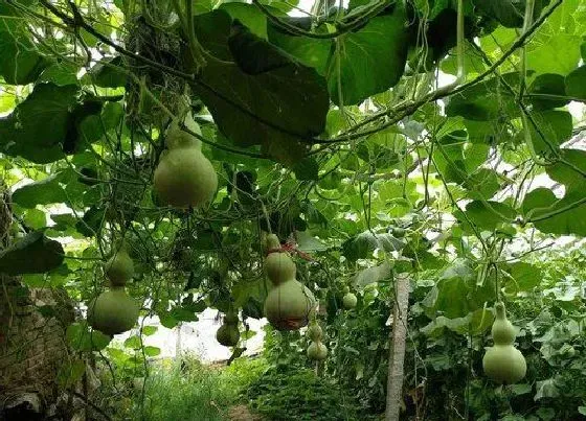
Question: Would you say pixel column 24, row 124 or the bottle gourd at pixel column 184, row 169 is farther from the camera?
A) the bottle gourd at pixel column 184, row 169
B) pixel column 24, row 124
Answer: B

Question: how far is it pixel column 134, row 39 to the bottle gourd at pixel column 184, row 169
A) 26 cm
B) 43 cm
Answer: B

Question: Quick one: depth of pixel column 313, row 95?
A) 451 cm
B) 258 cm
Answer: B

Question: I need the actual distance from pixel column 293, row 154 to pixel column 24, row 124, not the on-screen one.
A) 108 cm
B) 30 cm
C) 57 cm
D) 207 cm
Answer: A

